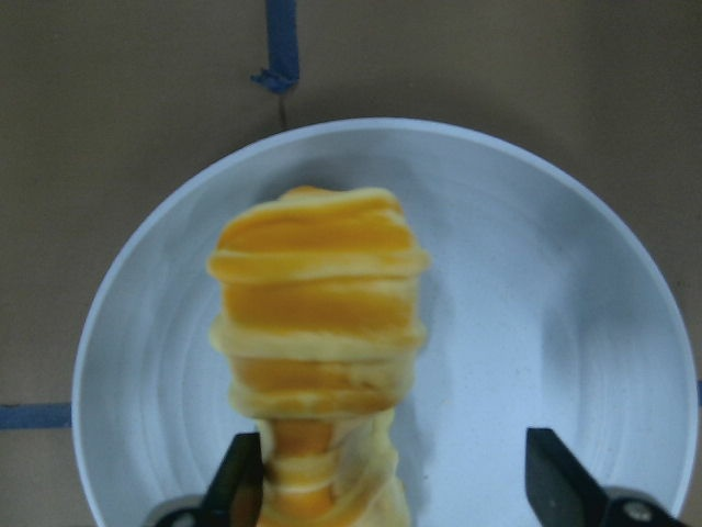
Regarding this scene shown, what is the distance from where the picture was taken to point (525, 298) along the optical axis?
179 millimetres

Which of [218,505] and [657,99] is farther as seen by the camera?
[657,99]

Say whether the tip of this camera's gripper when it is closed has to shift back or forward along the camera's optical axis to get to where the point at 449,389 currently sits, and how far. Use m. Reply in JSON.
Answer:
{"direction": "forward", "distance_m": 0.026}

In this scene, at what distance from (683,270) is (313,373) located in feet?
0.448

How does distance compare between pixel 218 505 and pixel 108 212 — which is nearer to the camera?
pixel 218 505

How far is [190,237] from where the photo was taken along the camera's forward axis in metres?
0.163

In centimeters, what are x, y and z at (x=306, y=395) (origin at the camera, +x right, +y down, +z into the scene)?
(-1.2, 3.5, 13.6)

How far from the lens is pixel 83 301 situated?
190 millimetres

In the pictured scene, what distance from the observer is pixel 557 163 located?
0.574 ft

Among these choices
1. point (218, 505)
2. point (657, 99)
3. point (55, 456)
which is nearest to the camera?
point (218, 505)

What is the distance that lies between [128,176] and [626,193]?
6.87 inches

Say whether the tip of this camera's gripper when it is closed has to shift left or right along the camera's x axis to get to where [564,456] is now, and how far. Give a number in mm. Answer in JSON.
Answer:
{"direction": "right", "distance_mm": 43}

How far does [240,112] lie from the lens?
0.580 ft

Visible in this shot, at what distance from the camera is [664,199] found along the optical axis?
0.176 metres

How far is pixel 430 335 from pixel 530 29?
10.9cm

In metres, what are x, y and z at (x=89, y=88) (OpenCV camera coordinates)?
(-0.092, -0.061, 0.177)

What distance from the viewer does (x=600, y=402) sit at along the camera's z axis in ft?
0.589

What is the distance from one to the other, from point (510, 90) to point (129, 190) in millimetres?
137

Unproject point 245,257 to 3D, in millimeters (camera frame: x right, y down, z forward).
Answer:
(-30, -2, 140)

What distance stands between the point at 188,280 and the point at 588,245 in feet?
0.437

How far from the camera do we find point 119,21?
0.173 meters

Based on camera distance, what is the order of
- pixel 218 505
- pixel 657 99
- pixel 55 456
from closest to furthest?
pixel 218 505 < pixel 657 99 < pixel 55 456

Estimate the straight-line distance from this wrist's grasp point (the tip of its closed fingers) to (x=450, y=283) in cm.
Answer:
5.9

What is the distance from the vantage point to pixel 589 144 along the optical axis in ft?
0.570

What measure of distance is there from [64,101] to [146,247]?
0.067 m

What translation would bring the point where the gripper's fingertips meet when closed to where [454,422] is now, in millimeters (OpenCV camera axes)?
(26, 1, 28)

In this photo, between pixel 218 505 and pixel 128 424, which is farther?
pixel 128 424
